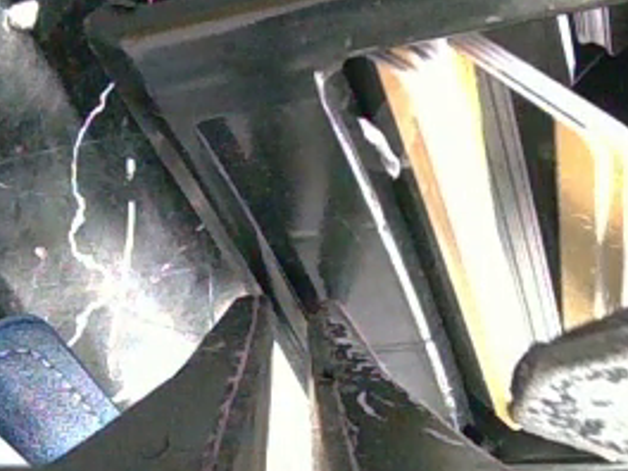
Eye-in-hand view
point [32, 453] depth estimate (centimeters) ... 13.2
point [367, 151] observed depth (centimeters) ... 12.4
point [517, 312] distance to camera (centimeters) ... 14.6
